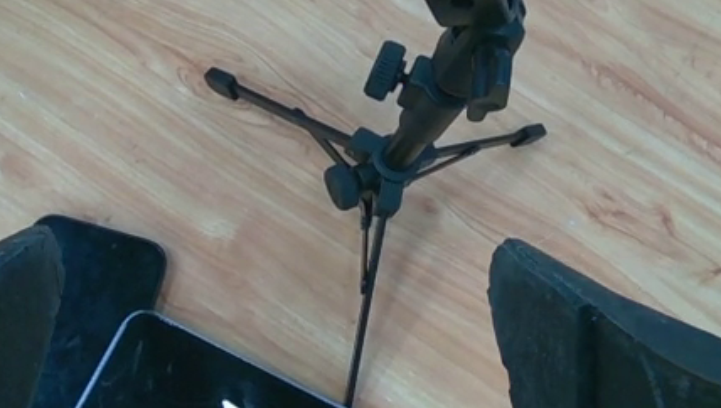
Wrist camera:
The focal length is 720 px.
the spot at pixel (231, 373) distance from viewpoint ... 0.350 m
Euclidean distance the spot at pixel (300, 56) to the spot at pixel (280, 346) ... 0.166 m
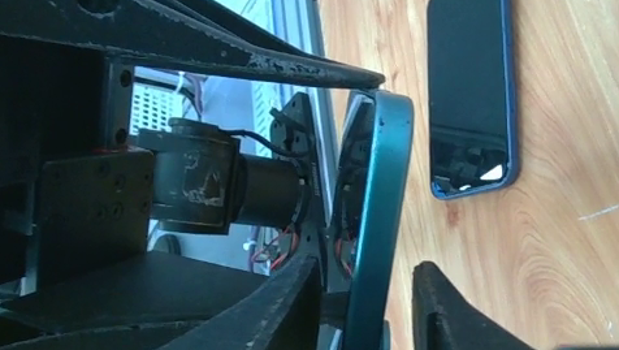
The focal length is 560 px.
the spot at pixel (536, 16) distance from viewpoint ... 0.312 m
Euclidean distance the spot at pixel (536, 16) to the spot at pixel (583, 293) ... 0.160 m
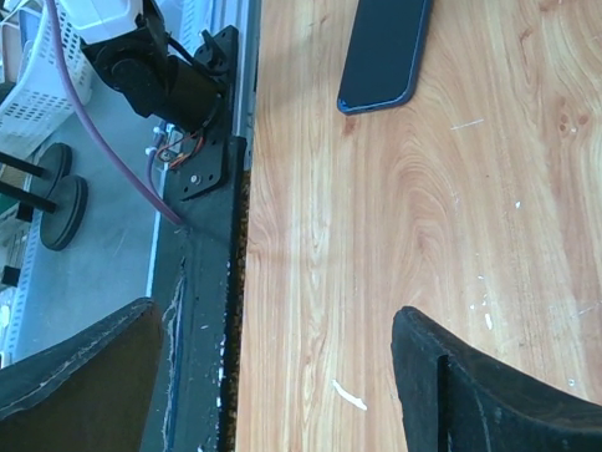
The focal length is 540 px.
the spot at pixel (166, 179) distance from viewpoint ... 0.596 m
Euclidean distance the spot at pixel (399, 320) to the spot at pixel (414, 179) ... 0.250 m
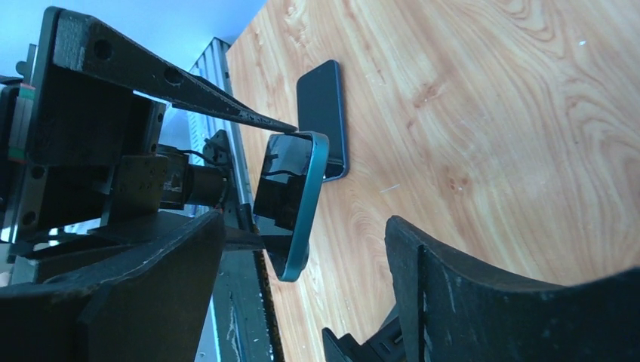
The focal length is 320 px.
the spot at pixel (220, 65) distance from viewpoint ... 0.608 m
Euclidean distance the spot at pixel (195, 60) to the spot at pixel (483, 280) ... 0.718 m
